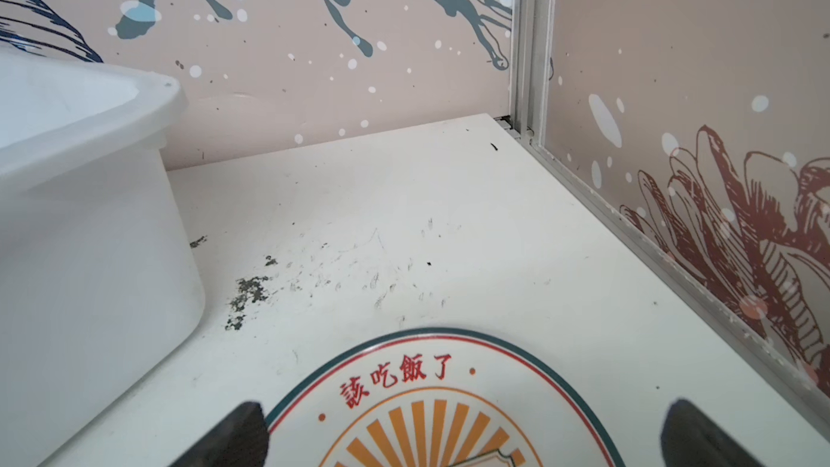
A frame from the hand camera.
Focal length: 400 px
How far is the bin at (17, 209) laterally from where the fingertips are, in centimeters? Left by 16.9 centimeters.
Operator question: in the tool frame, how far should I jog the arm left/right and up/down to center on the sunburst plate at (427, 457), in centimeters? Left by 1.7 centimeters / down by 11.3 centimeters.
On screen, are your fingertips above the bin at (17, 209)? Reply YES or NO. NO.
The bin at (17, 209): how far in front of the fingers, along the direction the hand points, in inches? 2.9 inches.
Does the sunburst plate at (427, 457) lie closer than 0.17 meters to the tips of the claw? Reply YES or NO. YES.
